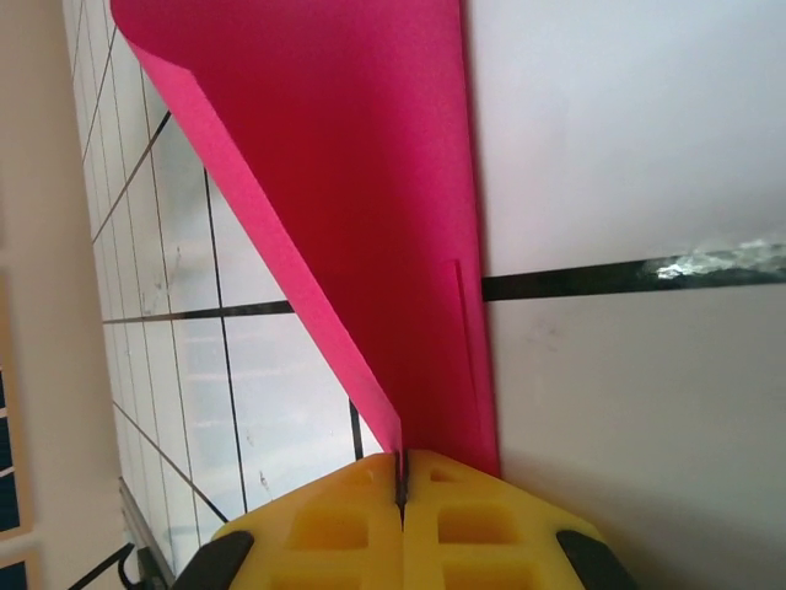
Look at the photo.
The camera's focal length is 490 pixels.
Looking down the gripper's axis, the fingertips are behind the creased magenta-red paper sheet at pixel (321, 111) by 0.7 inches.
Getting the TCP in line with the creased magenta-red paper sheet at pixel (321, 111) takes 0.5 inches left and 2.5 inches up.
